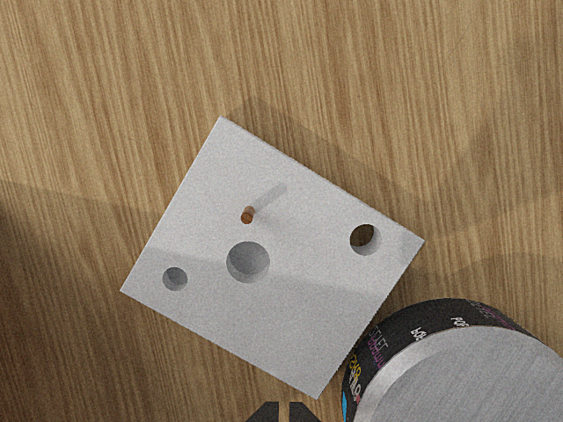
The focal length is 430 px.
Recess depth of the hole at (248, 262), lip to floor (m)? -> 0.01
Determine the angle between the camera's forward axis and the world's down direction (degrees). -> 10
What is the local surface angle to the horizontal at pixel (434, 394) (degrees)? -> 0
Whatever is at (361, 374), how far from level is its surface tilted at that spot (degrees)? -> 90
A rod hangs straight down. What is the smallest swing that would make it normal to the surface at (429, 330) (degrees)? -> 89
